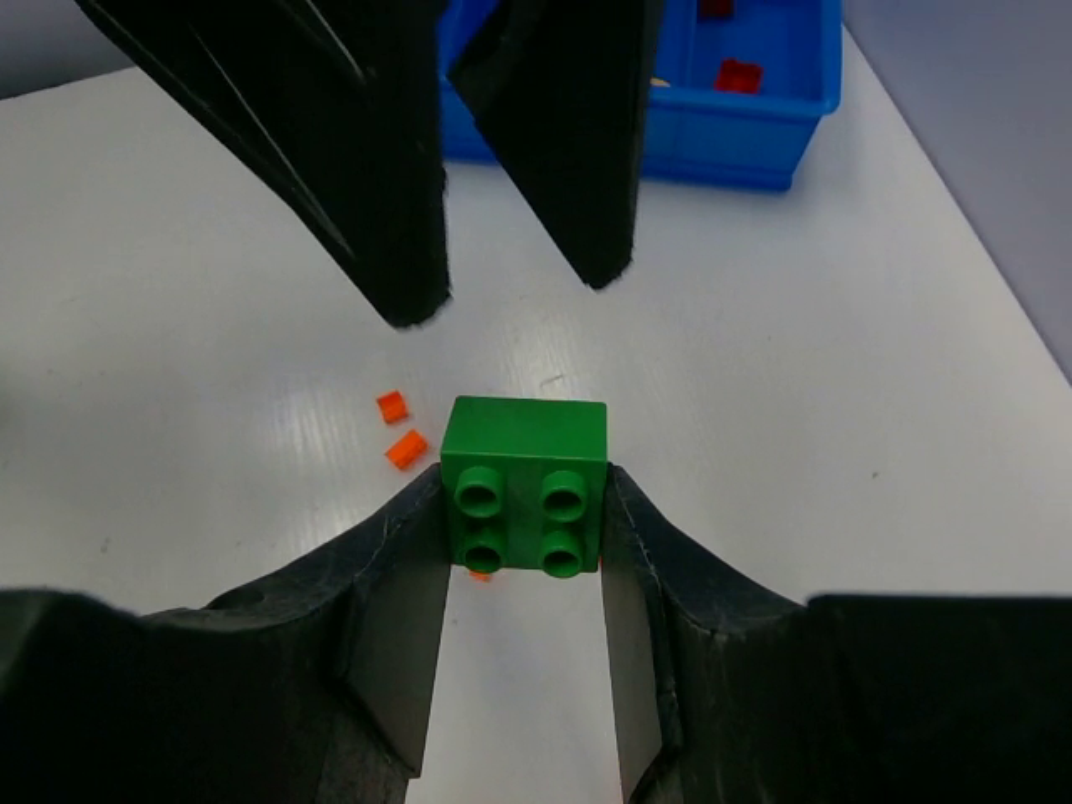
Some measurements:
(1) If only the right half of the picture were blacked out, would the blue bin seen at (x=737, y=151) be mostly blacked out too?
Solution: yes
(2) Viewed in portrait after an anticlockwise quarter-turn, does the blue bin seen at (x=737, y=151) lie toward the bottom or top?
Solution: top
